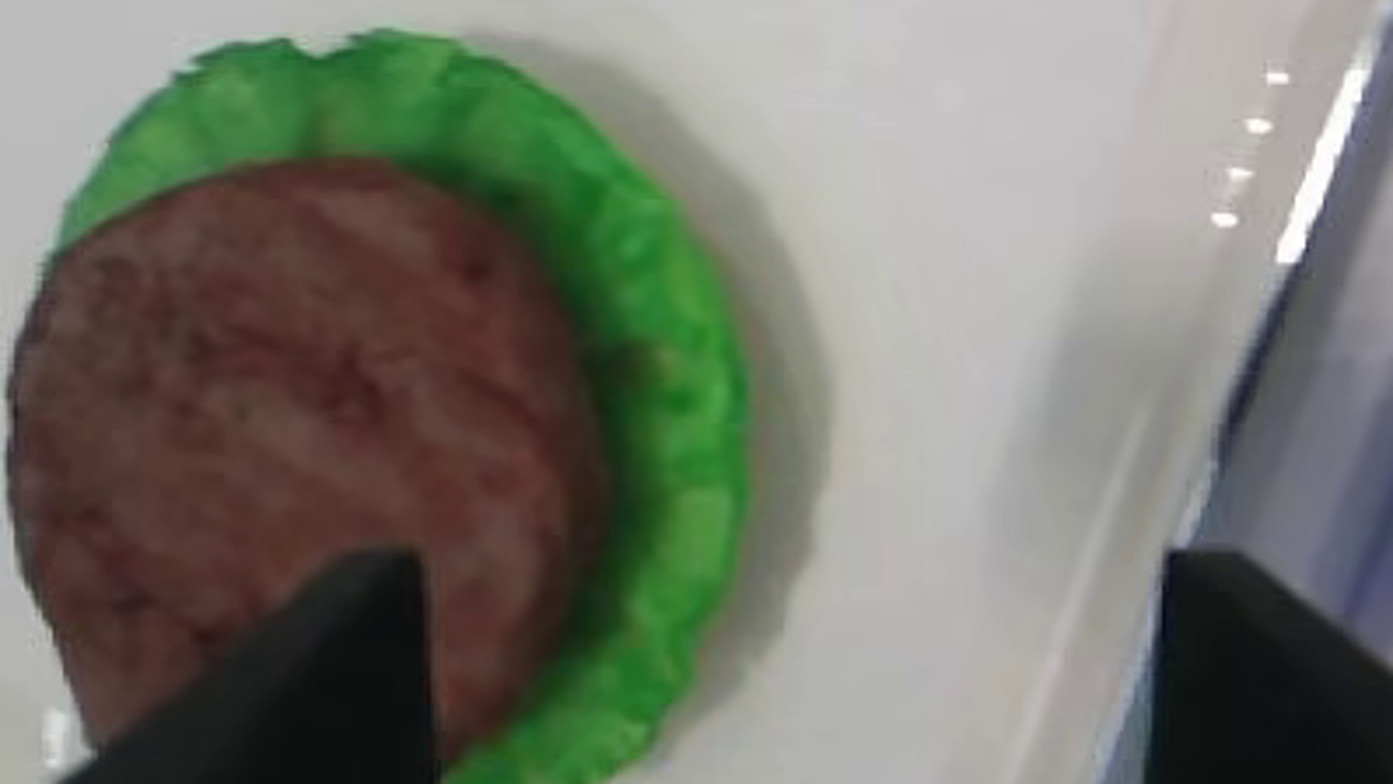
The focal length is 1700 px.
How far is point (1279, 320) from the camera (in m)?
0.23
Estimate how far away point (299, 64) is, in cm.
24.4
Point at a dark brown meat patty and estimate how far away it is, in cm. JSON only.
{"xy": [299, 365], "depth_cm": 22.5}
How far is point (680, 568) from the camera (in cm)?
23.5
